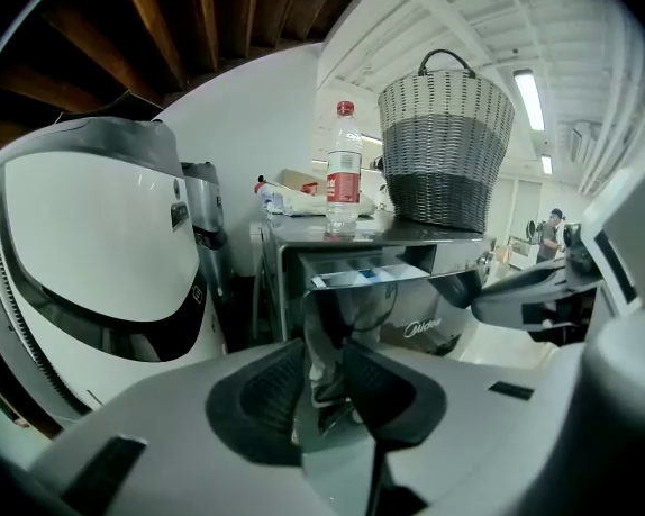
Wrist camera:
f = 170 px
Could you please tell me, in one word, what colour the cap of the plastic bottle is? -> Red
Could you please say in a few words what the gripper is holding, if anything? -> Nothing, it is empty
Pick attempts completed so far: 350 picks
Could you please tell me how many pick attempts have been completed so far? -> So far, 350 picks have been completed.
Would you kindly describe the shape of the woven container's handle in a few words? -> A curved arch
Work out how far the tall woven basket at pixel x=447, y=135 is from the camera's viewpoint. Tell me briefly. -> The depth is 29.9 centimetres.
